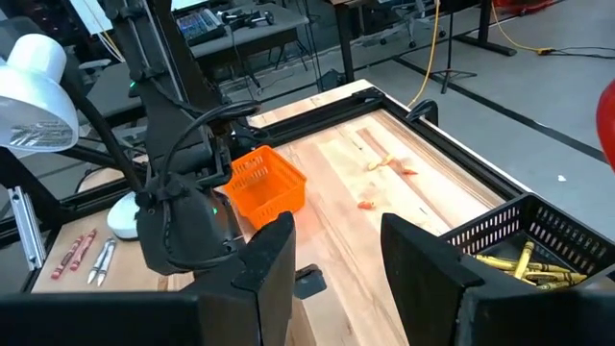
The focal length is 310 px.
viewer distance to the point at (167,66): 29 centimeters
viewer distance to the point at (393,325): 35 centimeters
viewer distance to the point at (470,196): 47 centimeters
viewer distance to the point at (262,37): 97 centimeters
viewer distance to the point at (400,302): 9 centimeters
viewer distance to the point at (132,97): 93 centimeters
